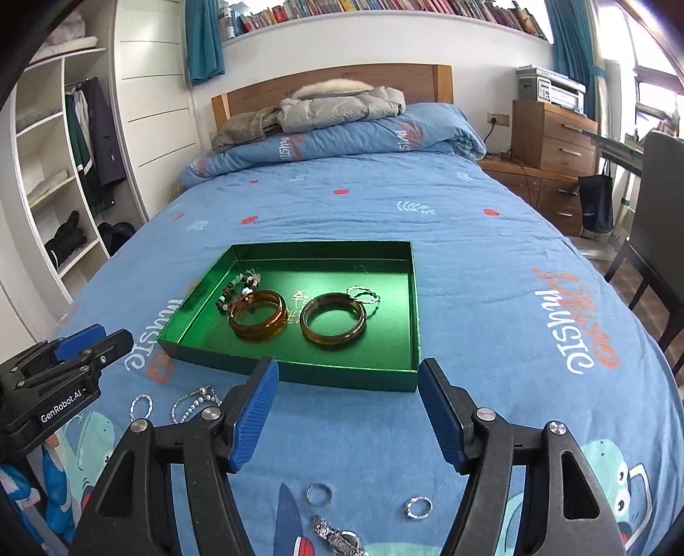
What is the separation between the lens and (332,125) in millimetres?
1053

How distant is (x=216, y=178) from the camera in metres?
1.13

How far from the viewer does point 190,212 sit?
0.76 meters

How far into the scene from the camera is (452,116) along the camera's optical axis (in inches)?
40.51

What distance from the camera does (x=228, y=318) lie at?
33.0 centimetres

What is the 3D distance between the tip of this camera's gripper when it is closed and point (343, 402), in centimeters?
11.7

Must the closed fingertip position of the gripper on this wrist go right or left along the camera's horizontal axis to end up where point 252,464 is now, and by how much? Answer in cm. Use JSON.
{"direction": "left", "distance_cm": 8.4}

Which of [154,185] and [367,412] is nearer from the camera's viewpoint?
[367,412]

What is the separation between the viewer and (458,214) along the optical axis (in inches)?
20.69

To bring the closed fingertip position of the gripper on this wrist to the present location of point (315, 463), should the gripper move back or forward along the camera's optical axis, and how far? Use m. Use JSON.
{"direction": "forward", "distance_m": 0.053}

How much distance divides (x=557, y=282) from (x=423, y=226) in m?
0.28

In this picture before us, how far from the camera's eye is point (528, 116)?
1.07 metres

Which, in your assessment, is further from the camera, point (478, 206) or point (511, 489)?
point (478, 206)

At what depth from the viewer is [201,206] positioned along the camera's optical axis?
784mm

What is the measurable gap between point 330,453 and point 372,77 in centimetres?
175.5

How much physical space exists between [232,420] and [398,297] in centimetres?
28.3

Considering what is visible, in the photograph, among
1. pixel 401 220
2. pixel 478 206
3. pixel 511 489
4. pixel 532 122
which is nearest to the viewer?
pixel 511 489

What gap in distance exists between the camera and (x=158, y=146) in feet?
3.75

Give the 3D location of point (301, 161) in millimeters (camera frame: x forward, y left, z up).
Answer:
(1114, 220, 610)

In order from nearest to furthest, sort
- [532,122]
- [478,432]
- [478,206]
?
1. [478,432]
2. [478,206]
3. [532,122]

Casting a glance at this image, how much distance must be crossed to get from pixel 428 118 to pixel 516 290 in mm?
1090

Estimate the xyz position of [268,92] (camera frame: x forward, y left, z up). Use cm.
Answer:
(128.6, 51.7, 128.6)

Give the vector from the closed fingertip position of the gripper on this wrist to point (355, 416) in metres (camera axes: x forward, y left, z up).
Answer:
(0.085, -0.005, -0.073)

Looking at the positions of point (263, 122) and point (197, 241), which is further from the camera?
point (263, 122)

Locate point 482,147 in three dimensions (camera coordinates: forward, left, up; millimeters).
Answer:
(1039, -663, 714)

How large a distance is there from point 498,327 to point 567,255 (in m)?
0.29

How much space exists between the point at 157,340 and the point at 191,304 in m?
0.08
